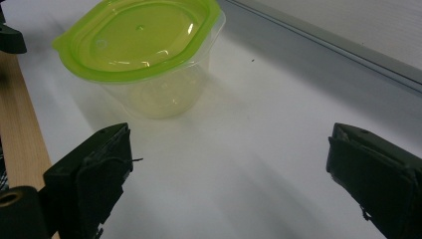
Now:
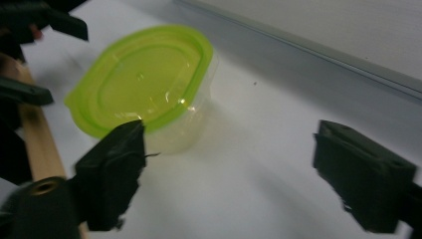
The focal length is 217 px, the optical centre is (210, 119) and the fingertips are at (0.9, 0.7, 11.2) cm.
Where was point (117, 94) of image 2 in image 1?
[112, 42]
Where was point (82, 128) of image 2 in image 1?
[68, 70]
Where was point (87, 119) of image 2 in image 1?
[76, 61]
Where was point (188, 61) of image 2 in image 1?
[193, 22]
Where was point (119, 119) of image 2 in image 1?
[112, 66]
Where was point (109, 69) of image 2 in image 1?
[106, 19]
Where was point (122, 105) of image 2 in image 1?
[117, 53]
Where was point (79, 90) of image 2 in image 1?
[70, 34]
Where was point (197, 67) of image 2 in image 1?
[201, 26]
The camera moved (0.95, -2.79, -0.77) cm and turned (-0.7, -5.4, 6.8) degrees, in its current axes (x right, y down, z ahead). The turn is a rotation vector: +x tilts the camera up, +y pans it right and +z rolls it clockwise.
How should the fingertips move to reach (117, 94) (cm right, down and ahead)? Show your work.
Match in image 1: (112, 42)
Lens distortion: small
Without the rotation = (112, 42) rotated by (0.7, 5.4, -6.8) degrees = (127, 53)
Parallax in y = 53 − 94 = -41 px
Pixels from centre = 53 − 119 = -66 px
Depth = (focal length × move down − pixels from centre × move ahead) / parallax = (217 × (-2.79) − (-66) × (-0.77)) / (-41) = (-605.43 − 50.82) / (-41) = -656.25 / (-41) = 16.0 cm
Right of the camera = (x − centre x) × depth / focal length = (117 − 210) × 16.0 / 217 = -6.9 cm
Down from the camera = (y − centre y) × depth / focal length = (94 − 119) × 16.0 / 217 = -1.8 cm
From the fingertips = (right, down, depth) − fingertips = (-6.9, -1.8, 16.0) − (0.9, 0.7, 11.2) = (-7.8, -2.5, 4.8) cm
If I closed now, would that point be between the fingertips? no
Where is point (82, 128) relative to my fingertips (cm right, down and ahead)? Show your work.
Match in image 1: (68, 70)
Lens distortion: small
Without the rotation = (68, 70) rotated by (0.7, 5.4, -6.8) degrees = (91, 85)
Parallax in y = 85 − 128 = -43 px
Pixels from centre = 85 − 119 = -34 px
Depth = (focal length × move down − pixels from centre × move ahead) / parallax = (217 × (-2.79) − (-34) × (-0.77)) / (-43) = (-605.43 − 26.18) / (-43) = -631.61 / (-43) = 14.7 cm
Right of the camera ≈ -8.8 cm
Down from the camera ≈ 0.7 cm
From the fingertips = (right, down, depth) − fingertips = (-8.8, 0.7, 14.7) − (0.9, 0.7, 11.2) = (-9.7, 0.0, 3.5) cm
If I closed now, would that point be between the fingertips? no
